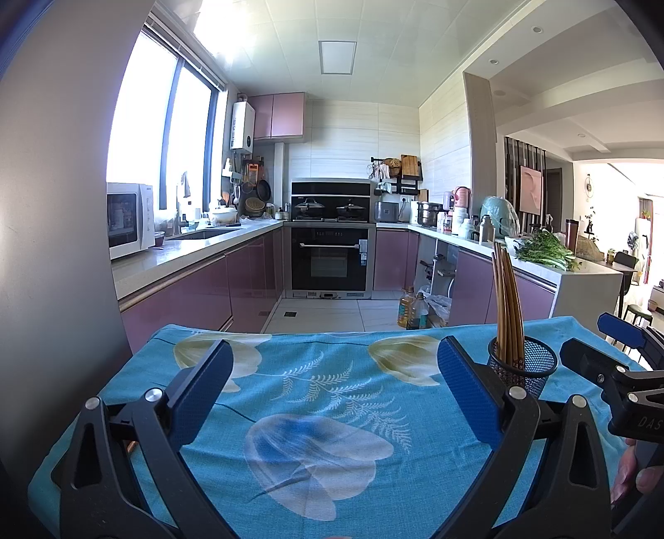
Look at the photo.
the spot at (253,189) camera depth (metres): 2.68
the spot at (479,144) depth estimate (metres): 1.61
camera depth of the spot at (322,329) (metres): 1.99
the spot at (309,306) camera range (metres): 2.43
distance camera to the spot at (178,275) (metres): 0.70
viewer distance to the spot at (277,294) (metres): 2.31
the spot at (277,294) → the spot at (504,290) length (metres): 2.19
